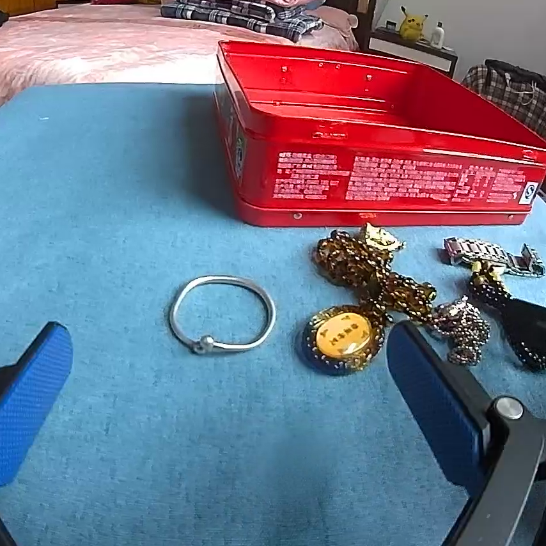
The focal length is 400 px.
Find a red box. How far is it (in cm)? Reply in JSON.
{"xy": [328, 136], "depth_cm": 19.8}
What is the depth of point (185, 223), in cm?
22.6
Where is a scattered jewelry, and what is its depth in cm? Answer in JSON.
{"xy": [201, 347], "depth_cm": 15.3}
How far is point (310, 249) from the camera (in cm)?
21.6
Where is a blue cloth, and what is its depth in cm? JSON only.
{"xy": [254, 491], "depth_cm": 10.7}
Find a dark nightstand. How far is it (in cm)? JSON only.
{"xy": [382, 41], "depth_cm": 179.7}
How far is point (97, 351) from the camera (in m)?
0.15
